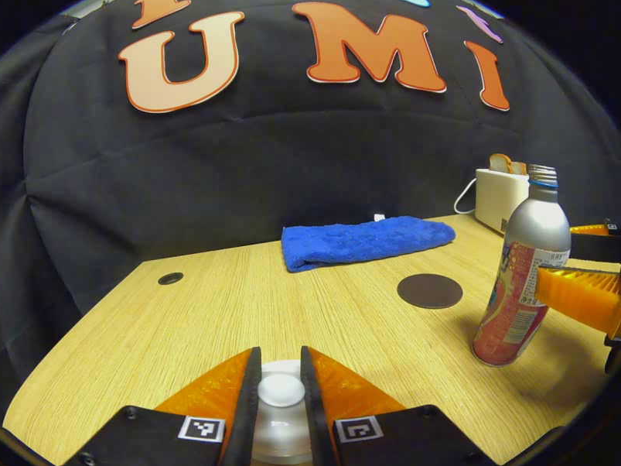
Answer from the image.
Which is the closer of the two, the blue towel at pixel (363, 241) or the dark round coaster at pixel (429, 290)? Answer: dark round coaster
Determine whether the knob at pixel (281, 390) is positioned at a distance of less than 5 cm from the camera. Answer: no
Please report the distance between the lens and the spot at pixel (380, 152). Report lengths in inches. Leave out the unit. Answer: 21.2
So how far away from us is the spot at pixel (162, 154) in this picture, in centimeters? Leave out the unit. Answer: 45.3
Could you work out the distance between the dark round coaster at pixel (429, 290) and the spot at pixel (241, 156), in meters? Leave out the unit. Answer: 0.454
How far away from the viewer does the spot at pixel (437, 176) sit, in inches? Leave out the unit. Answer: 23.2
